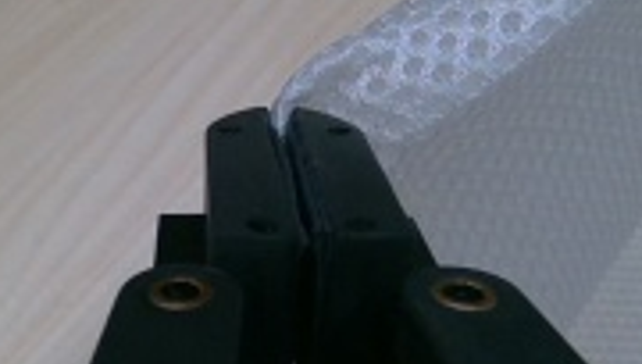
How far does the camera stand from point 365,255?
8.1 centimetres

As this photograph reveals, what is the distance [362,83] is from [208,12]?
22.1 centimetres

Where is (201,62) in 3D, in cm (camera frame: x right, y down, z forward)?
(-5.0, -4.9, 31.4)

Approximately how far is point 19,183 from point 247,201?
22.7 centimetres

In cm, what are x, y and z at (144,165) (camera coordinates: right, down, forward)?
(-6.8, -0.6, 29.1)

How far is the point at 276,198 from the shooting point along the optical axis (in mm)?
90

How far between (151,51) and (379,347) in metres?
0.256

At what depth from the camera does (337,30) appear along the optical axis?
1.056 ft

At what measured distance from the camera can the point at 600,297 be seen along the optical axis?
26.8cm

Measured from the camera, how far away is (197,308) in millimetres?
72

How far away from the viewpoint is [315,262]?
83mm

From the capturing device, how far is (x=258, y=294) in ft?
0.271

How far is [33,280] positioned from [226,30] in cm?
12.9

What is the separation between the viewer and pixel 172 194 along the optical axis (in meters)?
0.286

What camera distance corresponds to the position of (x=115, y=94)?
30.7 centimetres

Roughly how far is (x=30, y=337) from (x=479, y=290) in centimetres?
22.0

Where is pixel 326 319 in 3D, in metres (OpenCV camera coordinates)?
(0.000, 0.014, 0.082)
